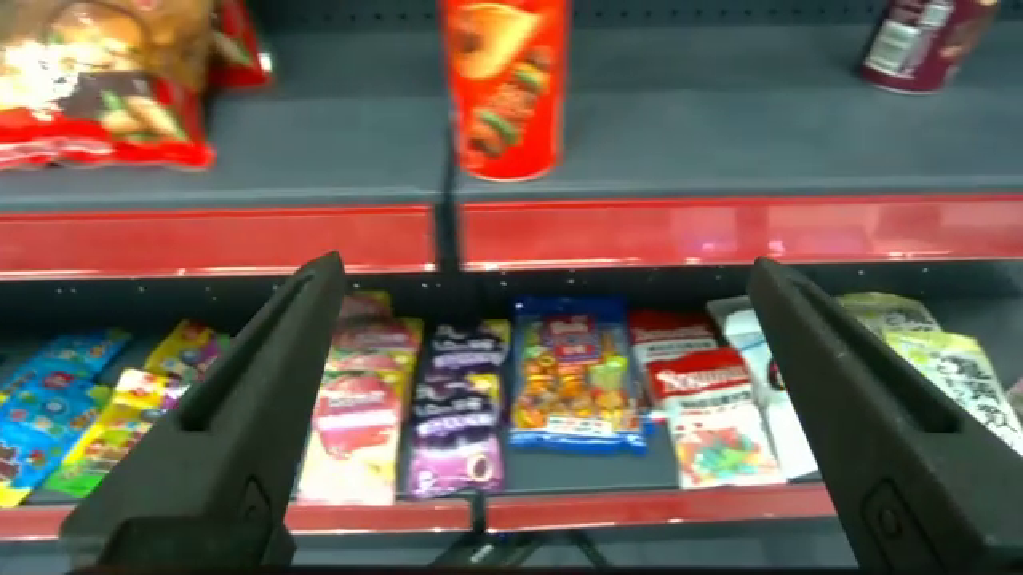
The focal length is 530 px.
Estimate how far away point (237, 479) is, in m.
0.072
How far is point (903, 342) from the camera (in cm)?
71.6
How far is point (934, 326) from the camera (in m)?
0.750
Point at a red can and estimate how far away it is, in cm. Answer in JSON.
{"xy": [505, 34], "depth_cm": 25.9}
